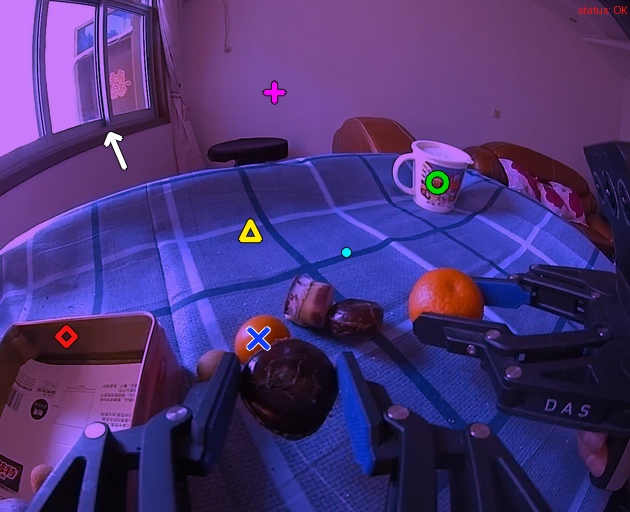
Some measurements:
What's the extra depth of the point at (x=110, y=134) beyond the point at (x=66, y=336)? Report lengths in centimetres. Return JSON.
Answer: {"value_cm": 107.9}
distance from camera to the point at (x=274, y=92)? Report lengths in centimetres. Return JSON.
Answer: {"value_cm": 211.3}
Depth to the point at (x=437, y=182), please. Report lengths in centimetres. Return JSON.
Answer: {"value_cm": 39.5}
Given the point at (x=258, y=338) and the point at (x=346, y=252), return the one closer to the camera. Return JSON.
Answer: {"value": "point at (x=258, y=338)"}
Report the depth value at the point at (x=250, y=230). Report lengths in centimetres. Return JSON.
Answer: {"value_cm": 32.6}
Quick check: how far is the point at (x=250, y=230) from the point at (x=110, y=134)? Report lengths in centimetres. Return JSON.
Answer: {"value_cm": 157.4}
